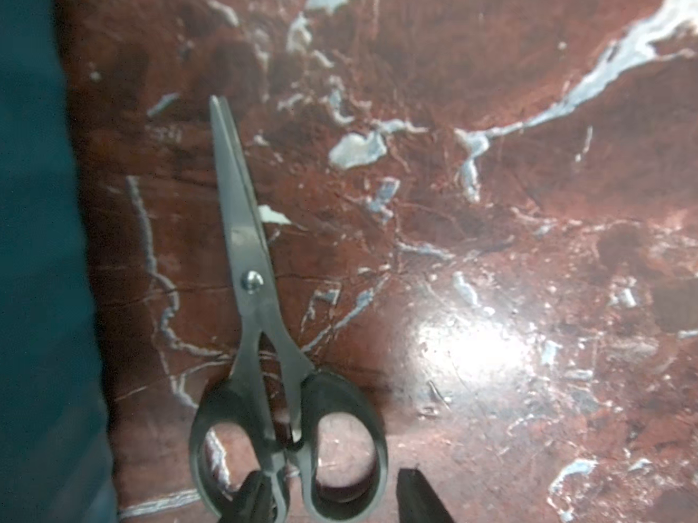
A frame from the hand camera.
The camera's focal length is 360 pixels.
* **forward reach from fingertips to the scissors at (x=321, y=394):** 13 millimetres
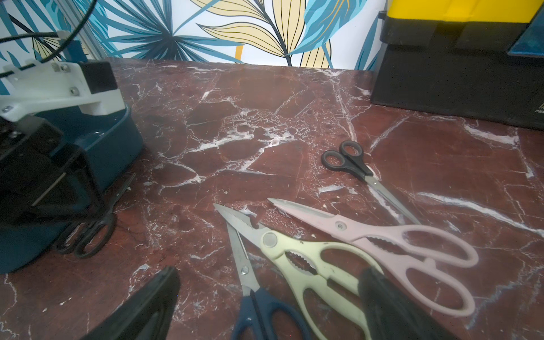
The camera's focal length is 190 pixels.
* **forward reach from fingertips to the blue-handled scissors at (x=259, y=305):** 39 millimetres
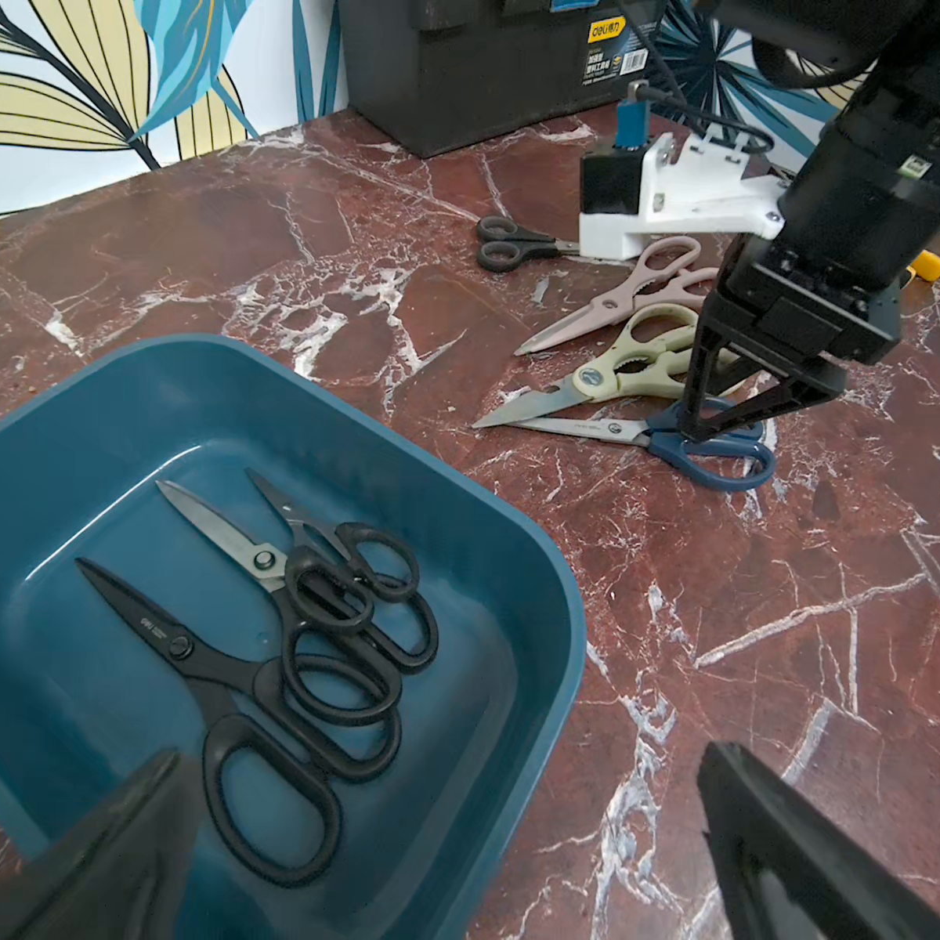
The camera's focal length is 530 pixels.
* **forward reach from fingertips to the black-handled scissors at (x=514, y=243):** 396 millimetres
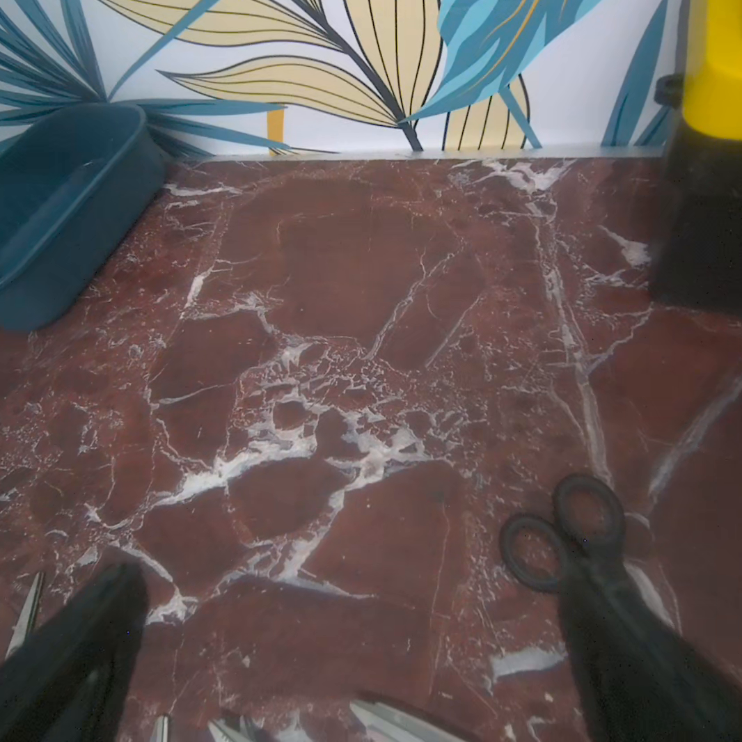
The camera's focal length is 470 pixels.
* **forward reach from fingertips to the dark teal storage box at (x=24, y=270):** 298 millimetres
